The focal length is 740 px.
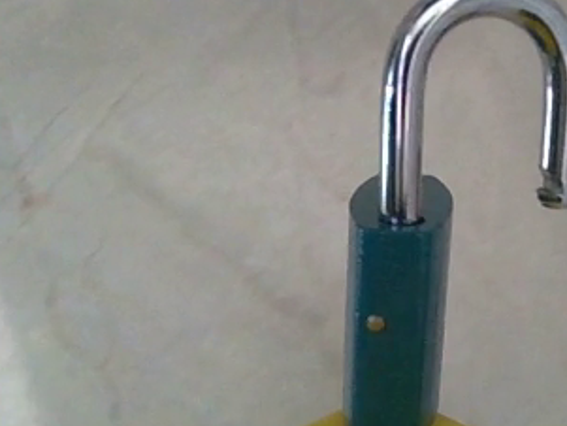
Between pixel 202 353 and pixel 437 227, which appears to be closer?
pixel 437 227

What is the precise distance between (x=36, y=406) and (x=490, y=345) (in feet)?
0.323

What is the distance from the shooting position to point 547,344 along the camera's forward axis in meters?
0.159

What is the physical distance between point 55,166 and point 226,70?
0.044 metres

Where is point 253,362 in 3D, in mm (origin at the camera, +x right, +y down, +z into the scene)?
(-6, 32, 164)

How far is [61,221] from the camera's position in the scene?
0.171 metres

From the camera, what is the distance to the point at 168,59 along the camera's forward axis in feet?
0.573

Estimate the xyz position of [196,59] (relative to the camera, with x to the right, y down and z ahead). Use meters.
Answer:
(-0.020, -0.036, 0.174)

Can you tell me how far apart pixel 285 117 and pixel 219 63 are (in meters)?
0.020

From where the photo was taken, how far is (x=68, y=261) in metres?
0.170

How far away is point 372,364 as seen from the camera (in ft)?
0.256

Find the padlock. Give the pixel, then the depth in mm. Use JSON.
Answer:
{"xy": [396, 294], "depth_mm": 76}

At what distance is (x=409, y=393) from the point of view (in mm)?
78

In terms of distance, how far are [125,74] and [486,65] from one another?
0.084 meters

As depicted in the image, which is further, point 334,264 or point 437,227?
point 334,264

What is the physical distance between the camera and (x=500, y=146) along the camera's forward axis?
16.6 centimetres

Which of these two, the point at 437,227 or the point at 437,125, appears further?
the point at 437,125

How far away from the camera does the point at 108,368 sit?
0.166 metres

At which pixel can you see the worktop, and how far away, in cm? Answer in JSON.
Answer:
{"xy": [61, 97], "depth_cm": 17.5}
